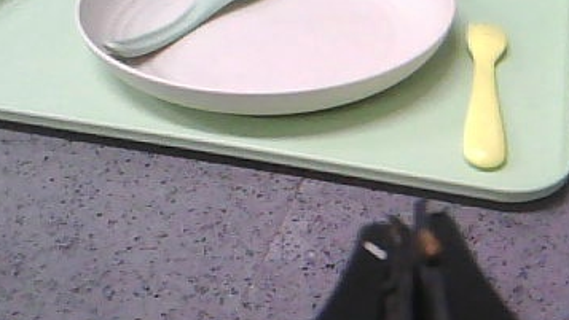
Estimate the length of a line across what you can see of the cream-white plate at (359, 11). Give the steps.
True span ≈ 21.6 cm
Edges: (77, 19), (451, 19)
Span in the image = 451 - 77 = 374 px
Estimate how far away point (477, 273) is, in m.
0.10
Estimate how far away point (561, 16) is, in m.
0.54
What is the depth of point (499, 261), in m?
0.34
